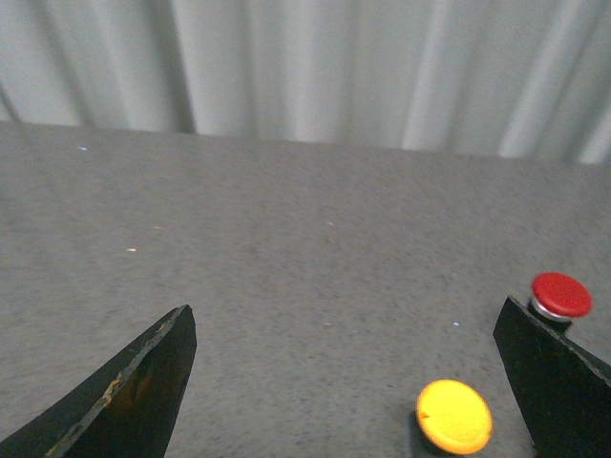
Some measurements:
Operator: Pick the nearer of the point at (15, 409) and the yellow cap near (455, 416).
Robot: yellow cap near (455, 416)
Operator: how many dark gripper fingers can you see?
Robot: two
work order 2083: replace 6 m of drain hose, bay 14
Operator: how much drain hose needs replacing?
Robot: 6 m
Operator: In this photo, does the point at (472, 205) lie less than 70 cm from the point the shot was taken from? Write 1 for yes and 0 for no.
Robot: 1
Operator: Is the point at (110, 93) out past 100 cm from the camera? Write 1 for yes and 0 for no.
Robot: 0
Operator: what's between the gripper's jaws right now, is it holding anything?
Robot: it isn't holding anything
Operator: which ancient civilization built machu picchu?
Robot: the inca built machu picchu.
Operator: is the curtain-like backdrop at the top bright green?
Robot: no, it's pale grey
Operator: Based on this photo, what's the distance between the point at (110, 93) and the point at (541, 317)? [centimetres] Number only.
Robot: 62.9
